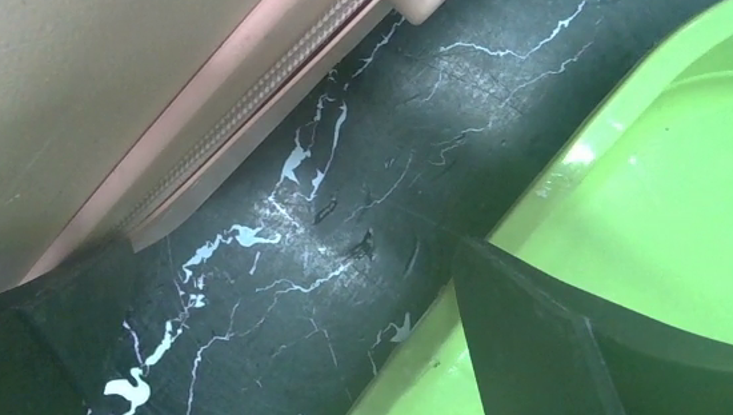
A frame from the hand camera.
From where the picture was taken, point 721,315 is about 9.2 inches away.
The camera is separated from point 127,92 by 3.6 inches.
From the lens, point 620,212 is about 9.1 inches away.
Of the two, point 109,43 and point 335,340, the one nearest the camera is point 109,43.
Looking through the camera, point 416,195 is about 9.6 inches away.
